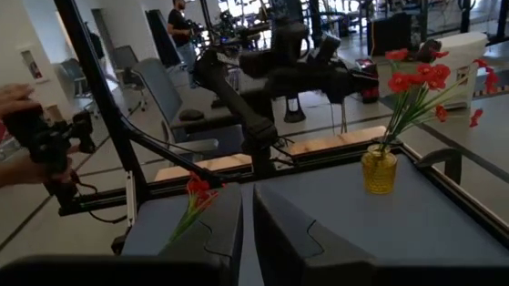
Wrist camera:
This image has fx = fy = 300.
the gold vase @ <378, 161> actual length (cm) = 11.0
range to the gold vase @ <378, 161> (cm) = 64.9
